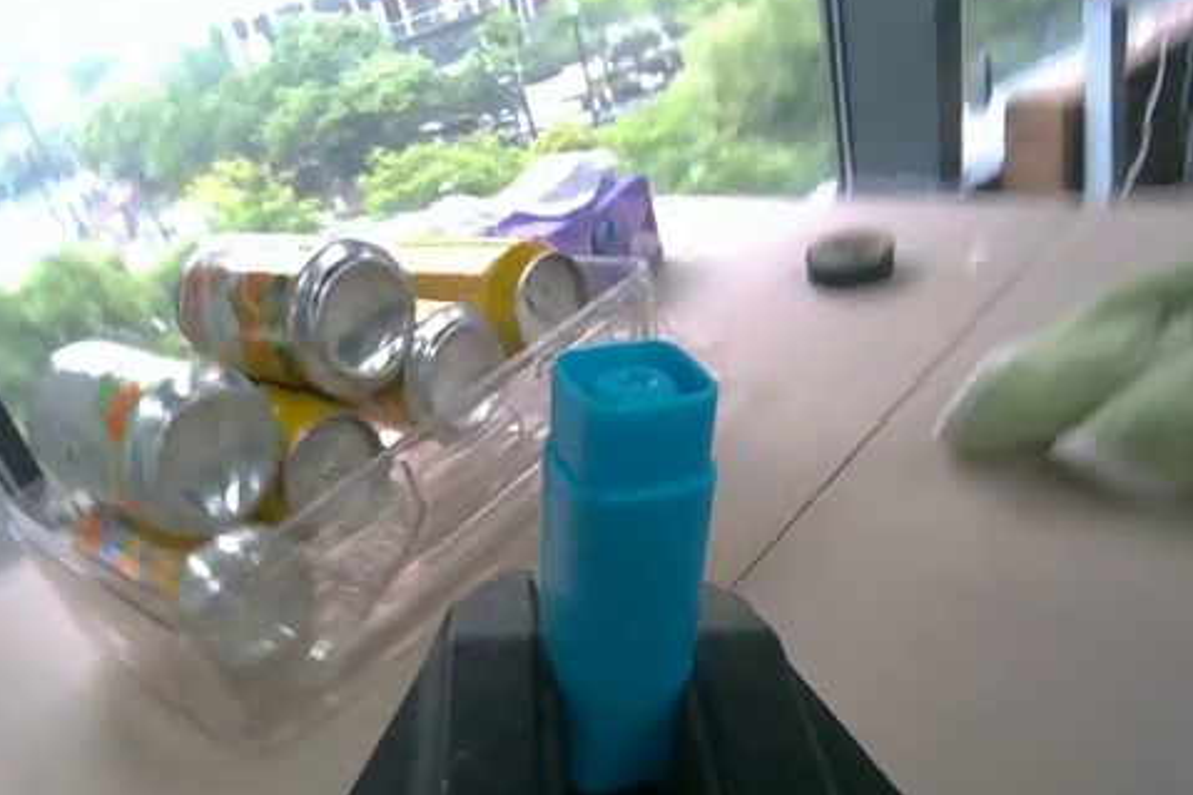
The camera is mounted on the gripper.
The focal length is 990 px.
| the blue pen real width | 0.01 m |
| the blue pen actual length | 0.03 m |
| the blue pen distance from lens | 0.07 m |
